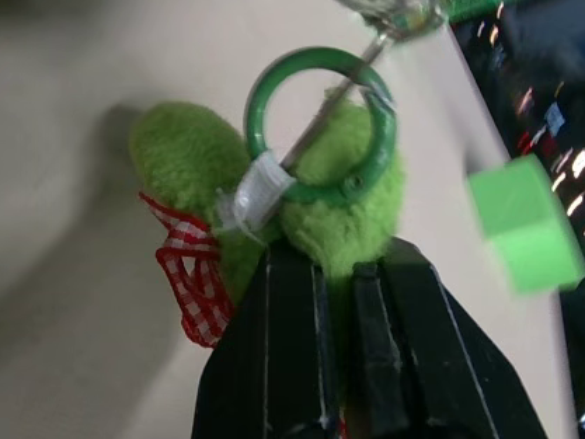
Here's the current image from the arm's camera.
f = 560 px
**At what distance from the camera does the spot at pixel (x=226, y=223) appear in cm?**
approximately 8.8 cm

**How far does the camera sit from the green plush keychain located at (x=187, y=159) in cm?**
approximately 9.6 cm

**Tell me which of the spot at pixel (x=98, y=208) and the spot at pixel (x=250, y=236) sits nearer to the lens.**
the spot at pixel (x=250, y=236)

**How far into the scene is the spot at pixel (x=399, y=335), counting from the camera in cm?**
approximately 6.8 cm

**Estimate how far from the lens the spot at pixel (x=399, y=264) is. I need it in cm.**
approximately 7.7 cm

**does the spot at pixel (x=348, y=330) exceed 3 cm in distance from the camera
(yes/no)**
yes

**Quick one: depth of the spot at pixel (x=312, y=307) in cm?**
approximately 6.9 cm

